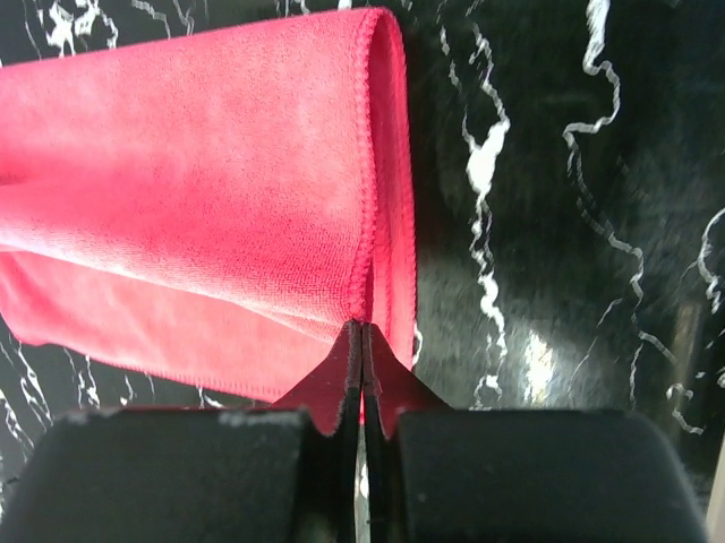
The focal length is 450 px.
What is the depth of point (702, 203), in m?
0.153
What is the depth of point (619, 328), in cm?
17.6
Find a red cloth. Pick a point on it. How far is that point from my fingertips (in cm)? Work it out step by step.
Where the fingertips would meet: at (361, 334), depth ≈ 14.9 cm
Red cloth: at (207, 192), depth ≈ 19.1 cm
Ahead = object depth - fingertip depth = 19.1 - 14.9 = 4.2 cm
Right of the fingertips ≈ -6.7 cm
Down from the fingertips ≈ -5.5 cm
Total distance = sqrt(ahead^2 + right^2 + down^2) = sqrt(4.2^2 + (-6.7)^2 + (-5.5)^2) = 9.6 cm
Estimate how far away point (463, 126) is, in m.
0.175
